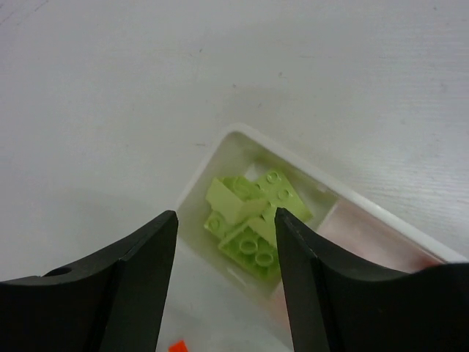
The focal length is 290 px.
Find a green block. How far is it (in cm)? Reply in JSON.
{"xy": [245, 246], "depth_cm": 20.8}
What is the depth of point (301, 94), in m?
0.253
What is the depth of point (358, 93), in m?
0.237
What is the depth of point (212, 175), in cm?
21.6
